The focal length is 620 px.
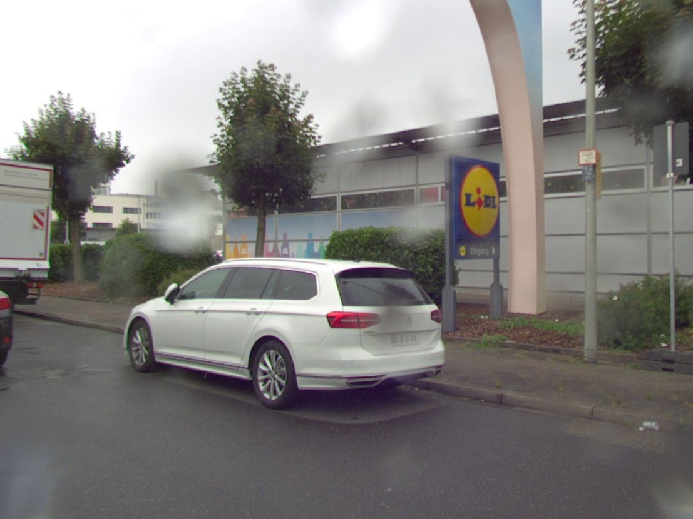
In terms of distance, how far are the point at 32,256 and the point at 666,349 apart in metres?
14.1

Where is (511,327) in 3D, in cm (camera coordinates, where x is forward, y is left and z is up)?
(1037, -280, -112)

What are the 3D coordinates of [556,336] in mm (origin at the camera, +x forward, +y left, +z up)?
(9507, -3256, -1162)

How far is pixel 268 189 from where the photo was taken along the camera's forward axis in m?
17.0

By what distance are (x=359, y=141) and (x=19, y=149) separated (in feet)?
44.3

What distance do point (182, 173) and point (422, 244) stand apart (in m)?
17.3

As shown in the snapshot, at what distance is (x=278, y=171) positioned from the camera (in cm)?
1659

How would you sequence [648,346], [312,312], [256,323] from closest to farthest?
[312,312]
[256,323]
[648,346]

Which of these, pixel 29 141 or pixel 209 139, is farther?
pixel 29 141

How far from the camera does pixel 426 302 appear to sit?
6235mm

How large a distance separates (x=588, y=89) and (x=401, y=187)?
13110 mm

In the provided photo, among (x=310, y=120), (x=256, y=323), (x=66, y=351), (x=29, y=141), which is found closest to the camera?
(x=256, y=323)

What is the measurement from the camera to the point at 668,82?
7.98 meters

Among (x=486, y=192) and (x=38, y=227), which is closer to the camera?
(x=486, y=192)

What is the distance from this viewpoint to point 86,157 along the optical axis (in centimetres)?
2469

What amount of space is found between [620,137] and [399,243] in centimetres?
685

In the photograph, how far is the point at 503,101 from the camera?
12.3m

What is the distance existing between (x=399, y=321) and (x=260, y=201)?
12.0 meters

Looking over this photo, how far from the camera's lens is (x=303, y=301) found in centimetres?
604

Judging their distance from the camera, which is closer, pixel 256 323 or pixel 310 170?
pixel 256 323

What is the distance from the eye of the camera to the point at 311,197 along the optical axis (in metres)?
17.5

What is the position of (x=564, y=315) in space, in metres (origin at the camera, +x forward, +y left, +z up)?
(12.28, -4.39, -1.09)

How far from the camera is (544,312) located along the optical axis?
40.5 feet
